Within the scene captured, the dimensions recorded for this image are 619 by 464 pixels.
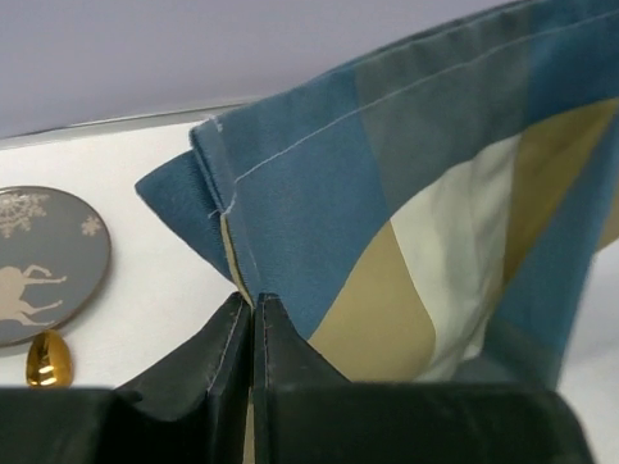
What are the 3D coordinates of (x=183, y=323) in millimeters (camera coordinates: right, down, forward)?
(-135, 98, 527)

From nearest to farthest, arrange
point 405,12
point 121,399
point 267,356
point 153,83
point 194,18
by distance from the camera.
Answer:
point 121,399, point 267,356, point 194,18, point 153,83, point 405,12

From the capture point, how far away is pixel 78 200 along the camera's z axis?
0.593 m

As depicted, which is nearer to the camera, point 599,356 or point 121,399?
point 121,399

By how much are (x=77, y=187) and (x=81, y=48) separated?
0.179m

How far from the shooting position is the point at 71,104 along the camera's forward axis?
0.680 metres

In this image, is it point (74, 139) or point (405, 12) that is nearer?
point (74, 139)

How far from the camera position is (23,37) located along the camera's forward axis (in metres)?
0.585

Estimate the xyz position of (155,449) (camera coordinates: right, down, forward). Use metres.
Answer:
(-0.014, 0.020, 0.044)

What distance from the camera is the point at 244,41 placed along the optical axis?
71.7 cm

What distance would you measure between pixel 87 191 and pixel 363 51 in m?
0.485

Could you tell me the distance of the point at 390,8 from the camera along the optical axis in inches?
30.65

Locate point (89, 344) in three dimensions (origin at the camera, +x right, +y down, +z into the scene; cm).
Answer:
(-22.6, 11.5, 49.5)

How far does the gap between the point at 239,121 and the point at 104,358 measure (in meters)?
0.428

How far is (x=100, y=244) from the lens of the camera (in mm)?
563

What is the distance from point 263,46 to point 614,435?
65.0cm

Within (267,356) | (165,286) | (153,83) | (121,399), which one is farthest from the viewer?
(153,83)

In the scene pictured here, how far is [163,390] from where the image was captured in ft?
0.245

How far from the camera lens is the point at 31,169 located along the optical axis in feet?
2.066

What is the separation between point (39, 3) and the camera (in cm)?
56.1

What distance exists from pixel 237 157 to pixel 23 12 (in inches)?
22.70

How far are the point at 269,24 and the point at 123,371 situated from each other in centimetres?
50.6

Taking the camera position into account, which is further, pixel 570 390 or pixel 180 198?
pixel 570 390
